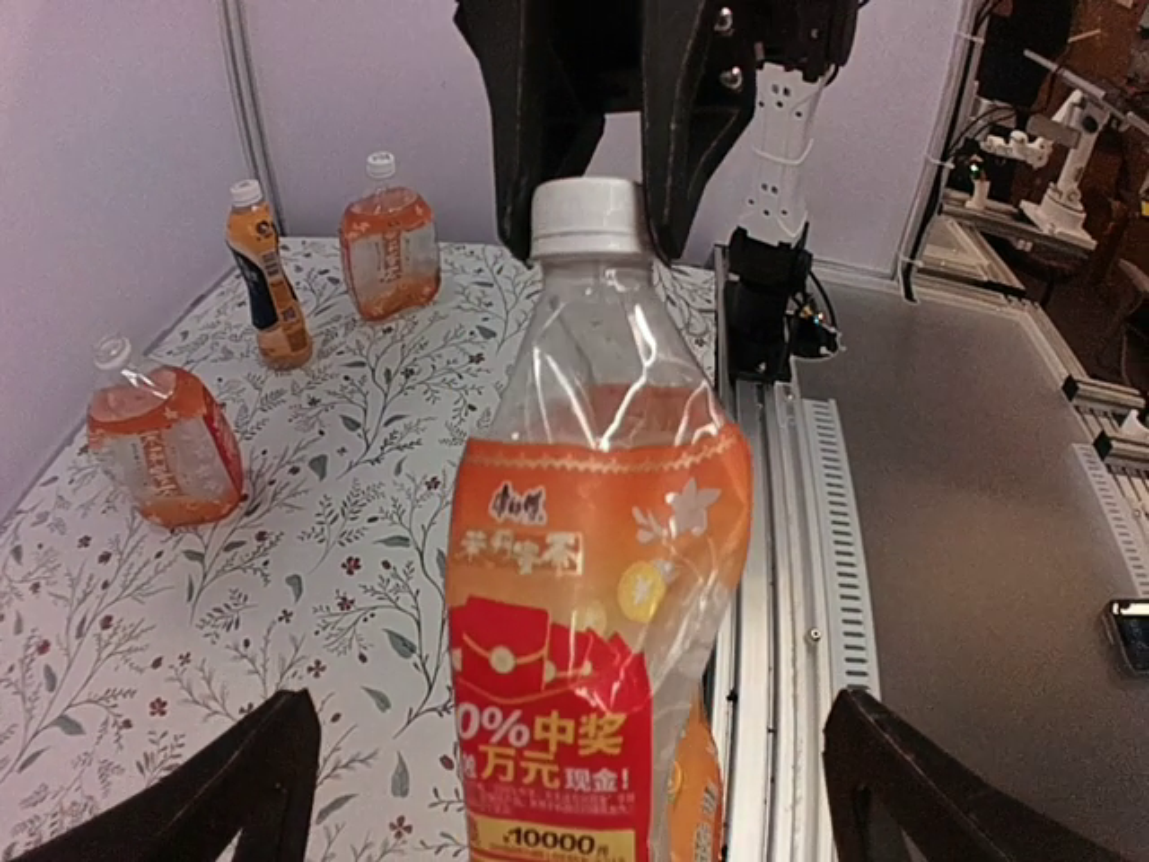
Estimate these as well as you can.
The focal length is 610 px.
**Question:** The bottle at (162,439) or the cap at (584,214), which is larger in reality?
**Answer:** The bottle.

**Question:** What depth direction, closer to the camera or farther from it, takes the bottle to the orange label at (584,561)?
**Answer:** Closer.

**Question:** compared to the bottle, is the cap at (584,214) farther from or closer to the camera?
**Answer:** Closer.

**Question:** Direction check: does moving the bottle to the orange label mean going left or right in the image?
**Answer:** Right.

